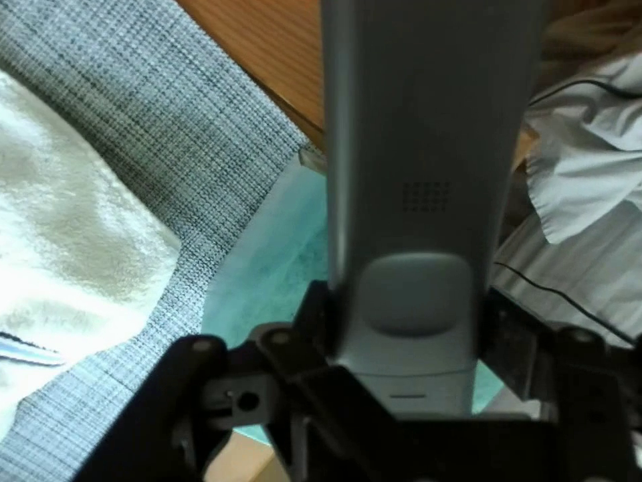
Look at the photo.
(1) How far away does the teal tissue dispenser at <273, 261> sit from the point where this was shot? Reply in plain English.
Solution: Close to 21.0 centimeters.
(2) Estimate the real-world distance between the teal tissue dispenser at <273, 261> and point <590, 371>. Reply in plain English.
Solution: I'd say 13.3 centimeters.
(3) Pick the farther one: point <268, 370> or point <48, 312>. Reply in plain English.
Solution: Probably point <48, 312>.
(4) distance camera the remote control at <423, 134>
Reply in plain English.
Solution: 11.8 centimeters or so.
